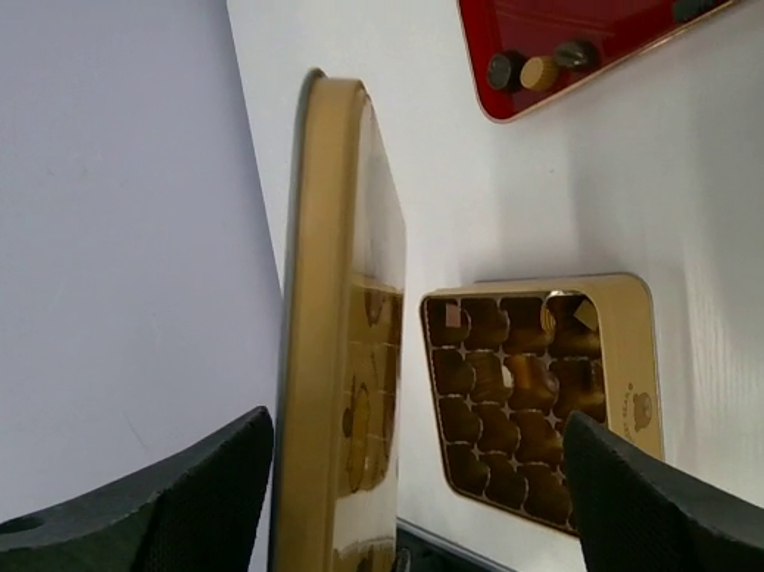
- What advance is still needed to bring the fingertips level with the red tray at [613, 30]?
- 0.300 meters
- depth from camera for the lid
- 0.126 meters
- Tell me the sideways distance I'd have to cover to line up with the red tray.
- 0.116 meters right
- How far do I shift left or right to line up with the lid?
- 0.018 meters left
